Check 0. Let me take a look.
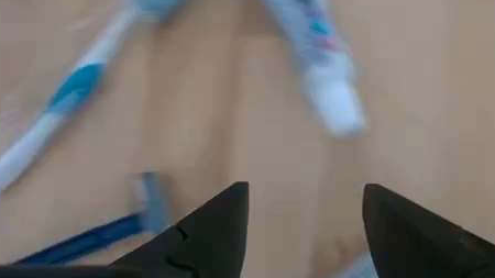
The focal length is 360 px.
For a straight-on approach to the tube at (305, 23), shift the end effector 0.0 cm left and 4.7 cm up.
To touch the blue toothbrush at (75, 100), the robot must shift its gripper 11.5 cm left, 0.8 cm up and 8.0 cm forward.
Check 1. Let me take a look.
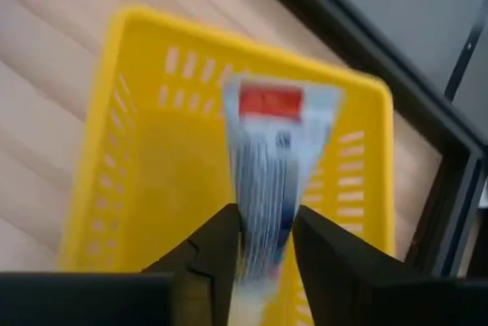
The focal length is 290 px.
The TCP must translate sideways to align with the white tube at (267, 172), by 0.3 cm left.
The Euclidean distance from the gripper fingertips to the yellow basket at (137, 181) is 6.5 cm.
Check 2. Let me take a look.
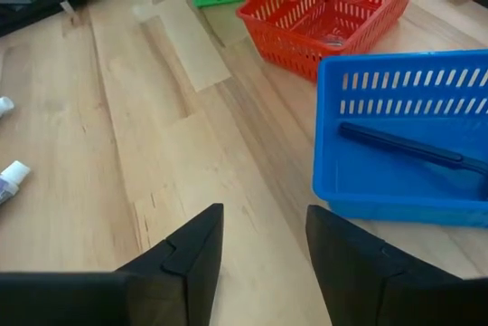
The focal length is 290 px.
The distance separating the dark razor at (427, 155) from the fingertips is 15.5 cm.
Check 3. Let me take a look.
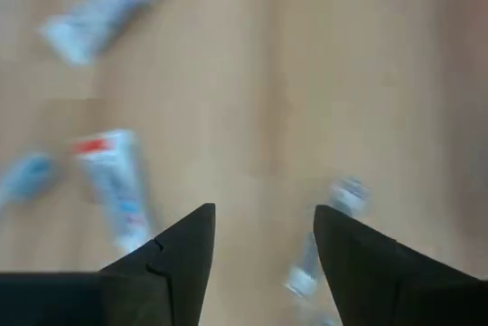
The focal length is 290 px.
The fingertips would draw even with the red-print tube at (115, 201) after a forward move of 6.4 cm.
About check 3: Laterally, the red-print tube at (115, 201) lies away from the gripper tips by 8.9 cm left.
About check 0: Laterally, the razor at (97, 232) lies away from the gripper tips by 9.8 cm left.
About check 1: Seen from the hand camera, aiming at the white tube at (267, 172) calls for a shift up.
